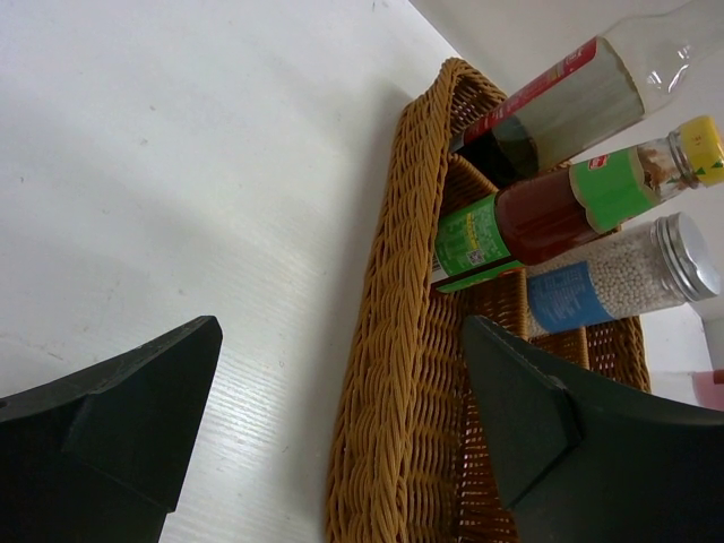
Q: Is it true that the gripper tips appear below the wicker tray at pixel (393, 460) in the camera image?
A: No.
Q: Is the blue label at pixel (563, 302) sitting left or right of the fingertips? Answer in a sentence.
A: To grasp the blue label at pixel (563, 302), the jaws have to slide right.
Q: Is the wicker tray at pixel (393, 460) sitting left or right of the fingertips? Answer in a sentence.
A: To grasp the wicker tray at pixel (393, 460), the jaws have to slide right.
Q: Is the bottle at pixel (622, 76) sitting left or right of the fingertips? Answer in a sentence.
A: To grasp the bottle at pixel (622, 76), the jaws have to slide right.
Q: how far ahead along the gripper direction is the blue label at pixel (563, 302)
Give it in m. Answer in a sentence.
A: To be level with the blue label at pixel (563, 302), the gripper must still advance 0.108 meters.
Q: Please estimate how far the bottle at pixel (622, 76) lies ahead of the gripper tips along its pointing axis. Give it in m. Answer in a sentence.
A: The forward distance from the fingertips along the gripper's pointing direction to the bottle at pixel (622, 76) is 0.185 meters.
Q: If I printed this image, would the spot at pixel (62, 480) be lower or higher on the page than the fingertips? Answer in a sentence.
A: The spot at pixel (62, 480) is lower in the image.
